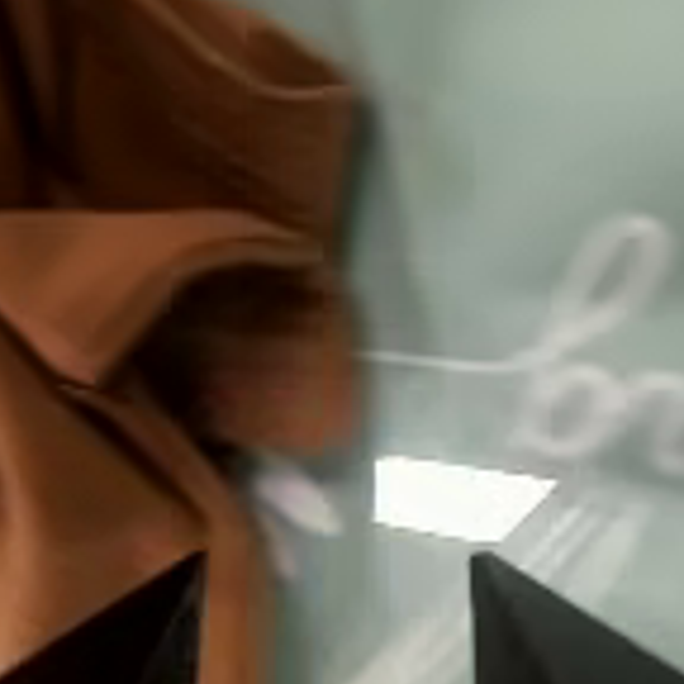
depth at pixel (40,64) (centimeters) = 20.6
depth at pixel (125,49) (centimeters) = 19.5
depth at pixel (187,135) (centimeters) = 19.4
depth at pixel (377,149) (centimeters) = 17.3
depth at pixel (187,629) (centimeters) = 17.2
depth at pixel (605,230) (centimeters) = 15.3
